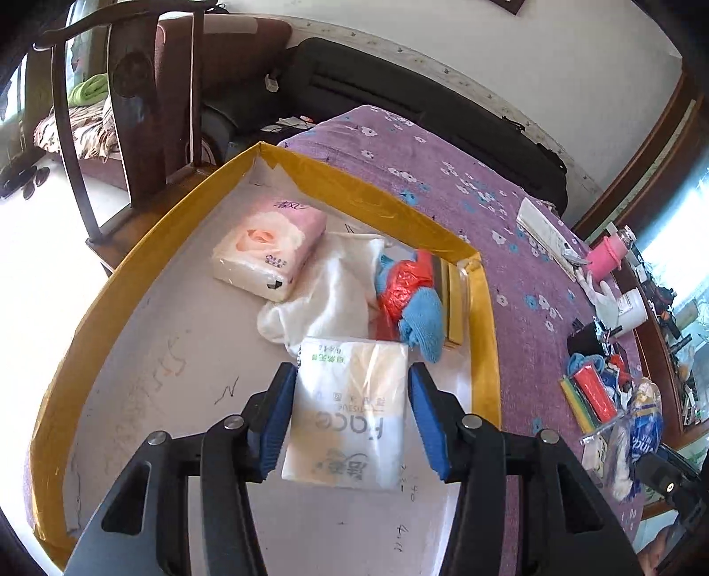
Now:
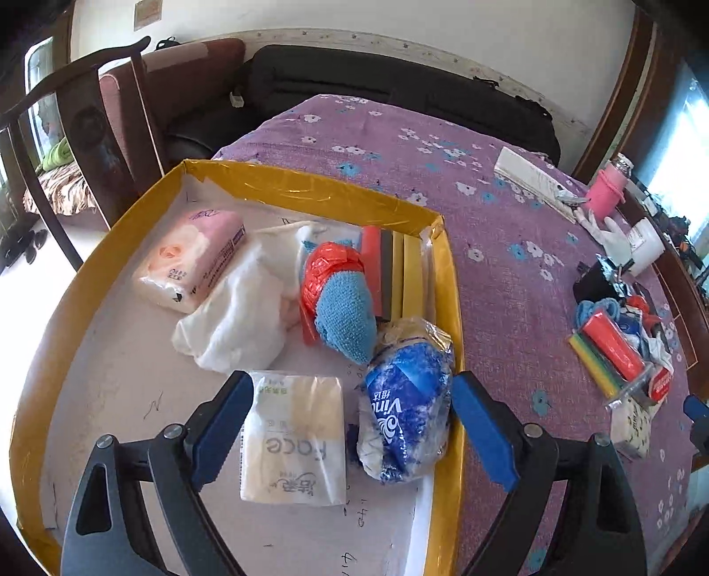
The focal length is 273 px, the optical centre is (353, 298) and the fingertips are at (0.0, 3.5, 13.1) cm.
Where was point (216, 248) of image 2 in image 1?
[308, 243]
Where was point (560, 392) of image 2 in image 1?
[551, 423]
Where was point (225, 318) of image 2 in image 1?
[325, 311]
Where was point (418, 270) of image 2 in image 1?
[458, 295]
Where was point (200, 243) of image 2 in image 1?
[295, 235]
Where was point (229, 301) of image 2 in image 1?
[327, 296]
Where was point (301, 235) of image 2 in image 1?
[374, 247]
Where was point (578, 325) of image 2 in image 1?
[568, 372]
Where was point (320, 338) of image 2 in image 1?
[401, 337]
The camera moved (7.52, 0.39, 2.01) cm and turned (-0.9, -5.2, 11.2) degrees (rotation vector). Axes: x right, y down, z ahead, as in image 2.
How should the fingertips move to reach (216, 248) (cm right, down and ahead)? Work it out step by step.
In image 1: (308, 243)
Lens distortion: too large to triangulate
Depth ≈ 15.7 cm
Right of the camera ≈ -8.8 cm
Down from the camera ≈ -3.2 cm
Offset = (right, down, depth) - fingertips = (-8.8, -3.2, 15.7) - (0.0, 3.5, 13.1) = (-8.8, -6.7, 2.6) cm
Is that point where the fingertips would close? no
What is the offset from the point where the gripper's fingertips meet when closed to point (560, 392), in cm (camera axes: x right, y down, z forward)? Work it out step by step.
In image 1: (551, 423)
Lens distortion: too large to triangulate
Depth ≈ 17.3 cm
Right of the camera ≈ 17.7 cm
Down from the camera ≈ 8.1 cm
Offset = (right, down, depth) - fingertips = (17.7, 8.1, 17.3) - (0.0, 3.5, 13.1) = (17.7, 4.6, 4.2) cm
Is that point where the fingertips would close? no
